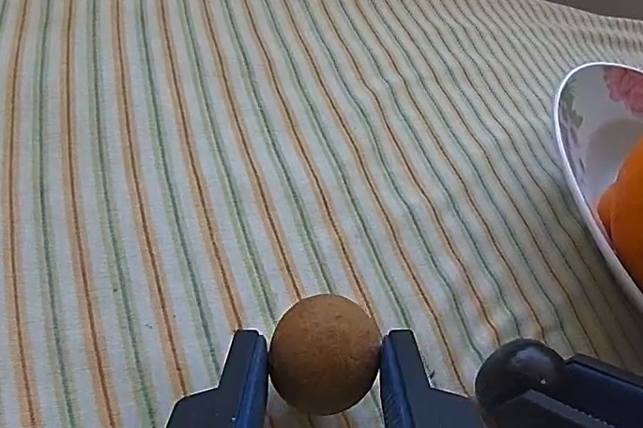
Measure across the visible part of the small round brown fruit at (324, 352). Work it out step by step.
Physical size ≈ 2.6 cm
Opposite edges: (304, 413), (343, 297)
Size in the image = √((343 − 304)² + (413 − 297)²) = 122 px
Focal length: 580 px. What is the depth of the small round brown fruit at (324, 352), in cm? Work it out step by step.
Distance = focal length × physical size ÷ size in the image = 580 × 2.6 ÷ 122 = 12.4 cm
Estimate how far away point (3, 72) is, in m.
0.168
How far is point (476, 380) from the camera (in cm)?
13.9
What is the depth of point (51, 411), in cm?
11.1
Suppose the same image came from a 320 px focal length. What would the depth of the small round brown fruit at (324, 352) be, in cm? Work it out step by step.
Distance = focal length × physical size ÷ size in the image = 320 × 2.6 ÷ 122 = 6.8 cm
